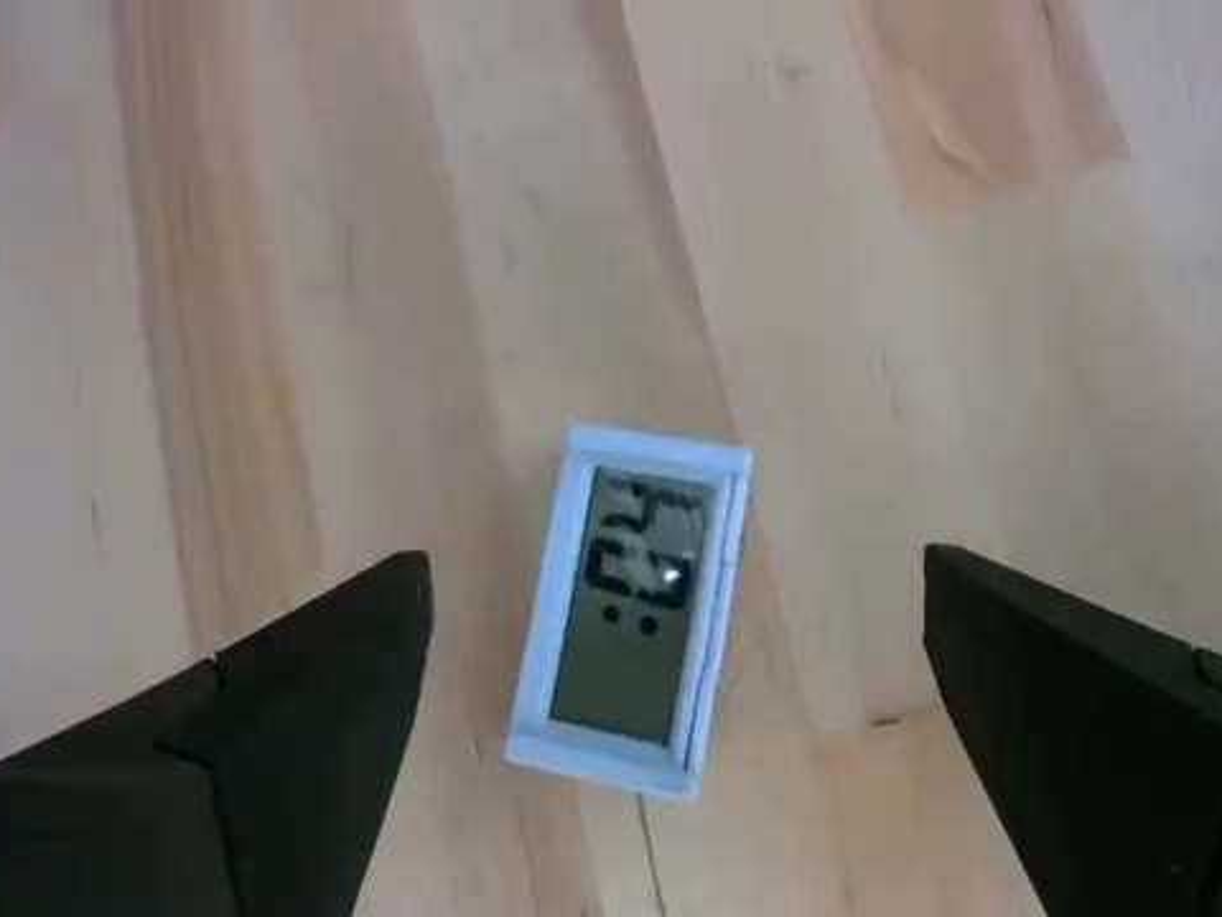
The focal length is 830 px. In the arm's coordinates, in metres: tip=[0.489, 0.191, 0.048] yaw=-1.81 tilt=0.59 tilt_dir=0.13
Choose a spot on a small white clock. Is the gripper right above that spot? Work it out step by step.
Small white clock: at (632, 635)
Going straight down, the gripper lands at: (728, 594)
Error right in the image ≈ -0.017 m
Error up in the image ≈ -0.007 m
Image right, in the arm's axes = (cos(yaw), sin(yaw)) = (cos(-1.81), sin(-1.81)) = (-0.237, -0.972)
Image up, in the arm's axes = (-sin(yaw), cos(yaw)) = (0.972, -0.237)
Move = error right × image right + error up × image up = -0.017 × (-0.237, -0.972) + (-0.007) × (0.972, -0.237) = (-0.003, 0.018) m
New position = tip + move = (0.489, 0.191) + (-0.003, 0.018) = (0.486, 0.209) m
Length of the move = √((-0.003)² + 0.018²) = 0.018 m
Lined up (within 0.02 m)? 0.018 < 0.02, so yes
